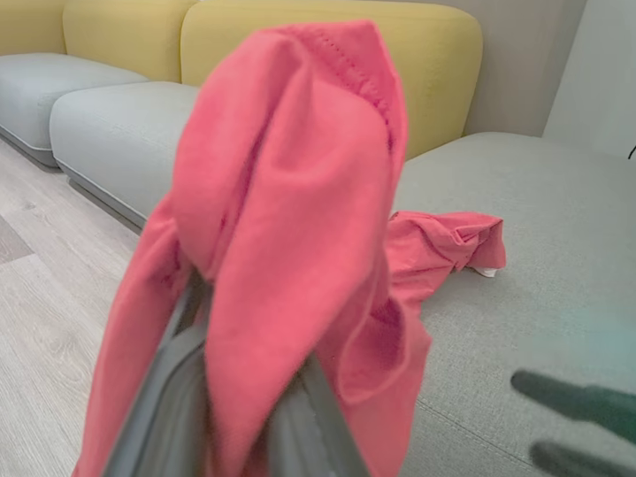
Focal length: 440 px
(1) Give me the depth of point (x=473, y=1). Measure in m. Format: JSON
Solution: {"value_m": 1.30}
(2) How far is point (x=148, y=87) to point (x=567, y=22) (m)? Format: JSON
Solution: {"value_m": 1.34}
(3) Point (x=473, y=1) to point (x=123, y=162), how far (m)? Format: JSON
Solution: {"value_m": 1.14}
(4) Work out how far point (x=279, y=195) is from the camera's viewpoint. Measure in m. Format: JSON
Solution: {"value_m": 0.08}
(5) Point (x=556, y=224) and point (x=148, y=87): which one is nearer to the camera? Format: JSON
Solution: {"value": "point (x=556, y=224)"}
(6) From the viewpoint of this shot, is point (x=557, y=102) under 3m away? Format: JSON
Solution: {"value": true}
